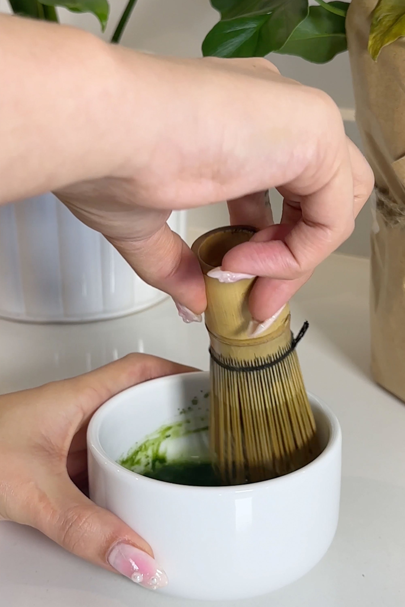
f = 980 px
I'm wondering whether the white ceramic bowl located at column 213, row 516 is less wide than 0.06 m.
nope

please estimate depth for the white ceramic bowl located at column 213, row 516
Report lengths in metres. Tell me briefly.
Close to 0.393 m.

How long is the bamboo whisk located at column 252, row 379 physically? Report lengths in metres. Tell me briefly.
0.115 m or so.

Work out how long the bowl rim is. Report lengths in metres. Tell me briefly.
Somewhere around 0.107 m.

